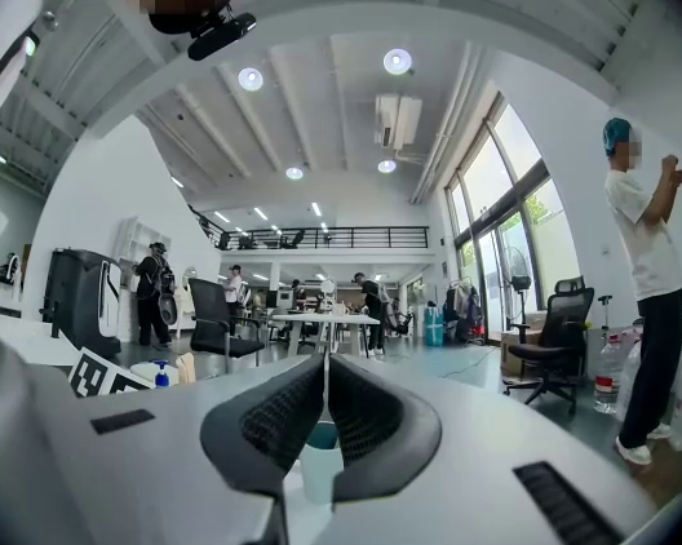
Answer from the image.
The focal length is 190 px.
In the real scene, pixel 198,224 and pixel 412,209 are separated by 596 cm, point to point.
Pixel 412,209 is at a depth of 582 cm.
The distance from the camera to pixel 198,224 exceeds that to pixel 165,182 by 108 cm.
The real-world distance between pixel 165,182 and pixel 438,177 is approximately 632 cm.
